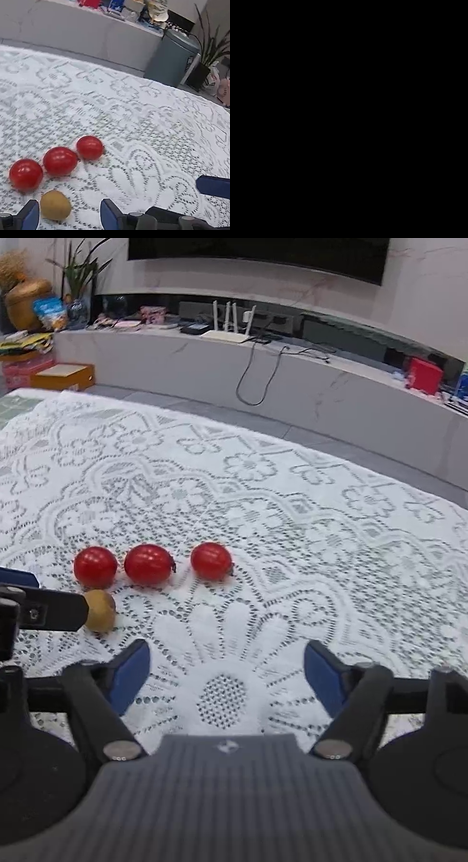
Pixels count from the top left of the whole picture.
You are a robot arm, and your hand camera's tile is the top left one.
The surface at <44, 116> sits 30.1 centimetres from the camera.
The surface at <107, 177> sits 26.3 centimetres from the camera.
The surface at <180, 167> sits 34.4 centimetres from the camera.
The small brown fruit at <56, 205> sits 18.7 centimetres from the camera.
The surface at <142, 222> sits 9.3 centimetres from the camera.
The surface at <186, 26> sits 189.4 centimetres from the camera.
